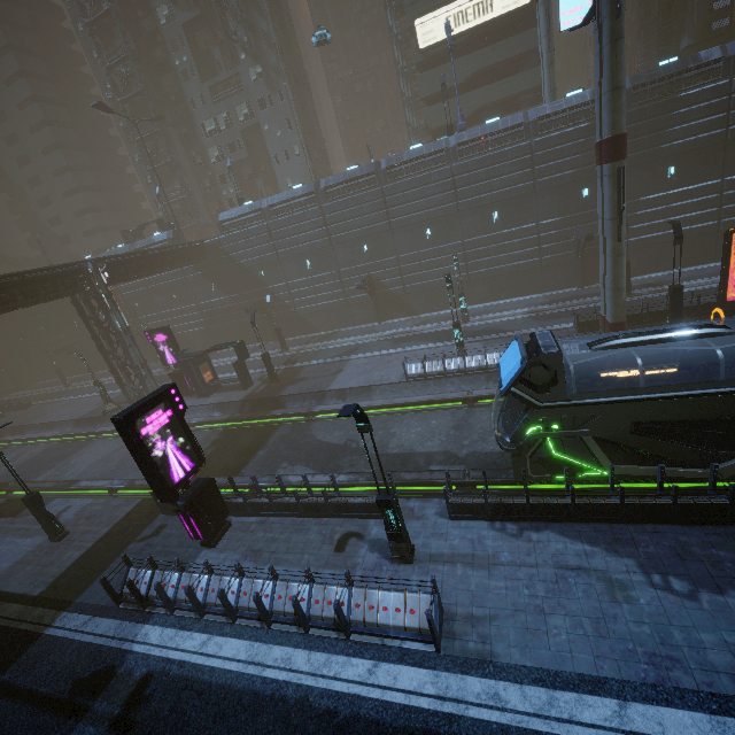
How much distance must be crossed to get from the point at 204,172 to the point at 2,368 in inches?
1691

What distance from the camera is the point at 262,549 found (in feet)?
42.7

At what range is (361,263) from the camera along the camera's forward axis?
1407 inches

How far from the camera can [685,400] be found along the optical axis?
32.6ft

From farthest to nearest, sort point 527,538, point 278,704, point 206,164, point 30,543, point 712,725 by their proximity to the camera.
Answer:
point 206,164, point 30,543, point 527,538, point 278,704, point 712,725

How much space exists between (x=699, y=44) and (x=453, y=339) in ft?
114

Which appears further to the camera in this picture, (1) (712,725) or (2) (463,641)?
(2) (463,641)

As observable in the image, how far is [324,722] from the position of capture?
7934mm

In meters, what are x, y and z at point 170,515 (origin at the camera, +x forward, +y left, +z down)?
(16.27, 8.72, 6.53)

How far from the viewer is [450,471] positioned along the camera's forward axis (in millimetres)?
14766

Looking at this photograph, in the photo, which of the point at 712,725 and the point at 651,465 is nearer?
the point at 712,725

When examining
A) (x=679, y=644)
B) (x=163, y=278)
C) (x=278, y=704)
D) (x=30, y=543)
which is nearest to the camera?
(x=679, y=644)

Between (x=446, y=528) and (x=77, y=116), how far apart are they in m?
79.8

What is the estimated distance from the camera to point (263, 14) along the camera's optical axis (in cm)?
4094

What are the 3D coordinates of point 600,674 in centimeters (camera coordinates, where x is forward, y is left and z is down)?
(750, -474, 627)

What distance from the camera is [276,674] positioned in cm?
908

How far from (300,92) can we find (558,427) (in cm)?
5534

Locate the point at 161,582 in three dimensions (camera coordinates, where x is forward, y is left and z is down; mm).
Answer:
(11227, 6297, 6578)

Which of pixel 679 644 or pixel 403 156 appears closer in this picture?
pixel 679 644

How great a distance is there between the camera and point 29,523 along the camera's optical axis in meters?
18.7

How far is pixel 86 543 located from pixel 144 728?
9.99 metres

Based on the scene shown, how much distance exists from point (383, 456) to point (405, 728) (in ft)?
36.1

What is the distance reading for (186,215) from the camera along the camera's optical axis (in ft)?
168
